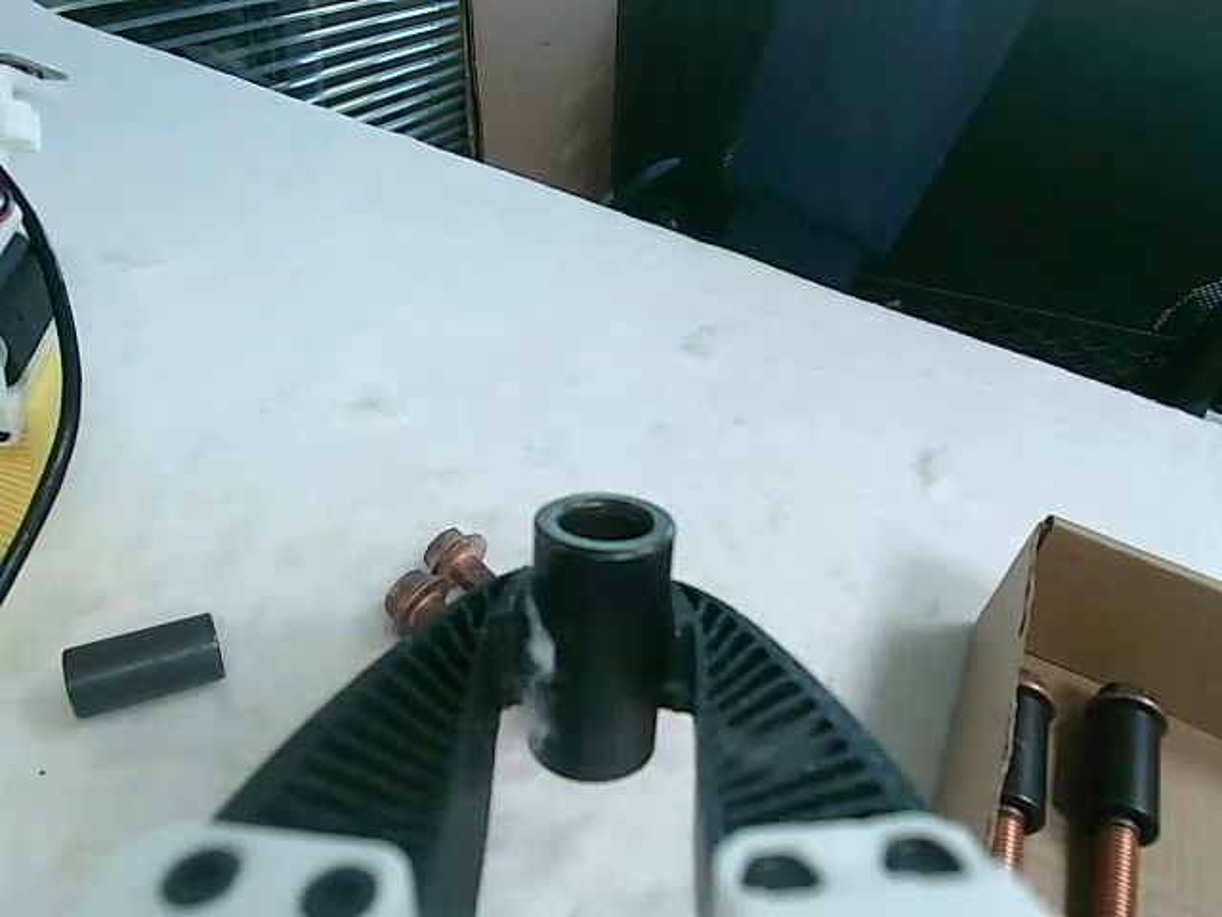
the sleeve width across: 2.2 cm.
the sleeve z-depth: 12.3 cm.
